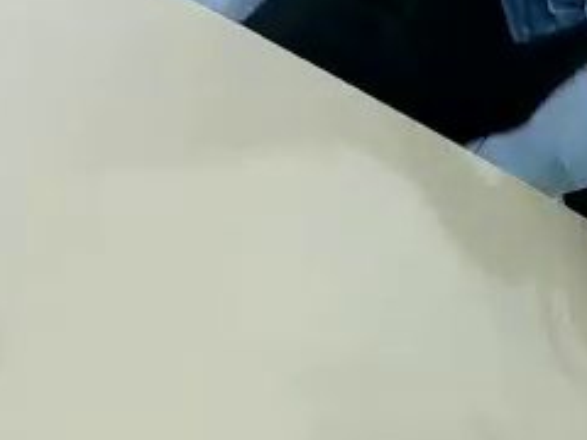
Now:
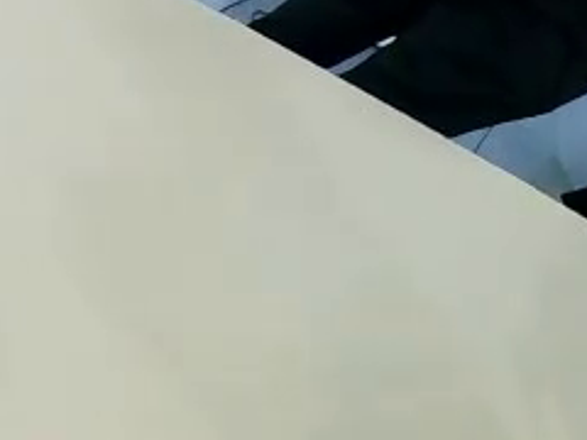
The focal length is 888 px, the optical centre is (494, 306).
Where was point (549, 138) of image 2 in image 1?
[551, 138]
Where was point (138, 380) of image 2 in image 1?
[138, 382]
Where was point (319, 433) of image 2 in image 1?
[319, 435]
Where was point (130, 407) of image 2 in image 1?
[130, 409]
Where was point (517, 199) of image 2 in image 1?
[517, 199]
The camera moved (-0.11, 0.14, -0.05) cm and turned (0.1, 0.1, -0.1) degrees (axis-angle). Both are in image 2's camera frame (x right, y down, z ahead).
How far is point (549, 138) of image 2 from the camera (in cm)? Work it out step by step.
Match in image 1: (551, 138)
Lens distortion: small
With the camera's turn undone = (551, 138) rotated by (-0.1, -0.1, 0.1) degrees = (550, 140)
Shift in y = 140 − 138 = 2 px, too small to triangulate
Depth by eye ≈ 278.4 cm
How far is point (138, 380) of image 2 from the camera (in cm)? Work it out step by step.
Match in image 1: (138, 382)
Lens distortion: too large to triangulate
Depth by eye ≈ 42.1 cm
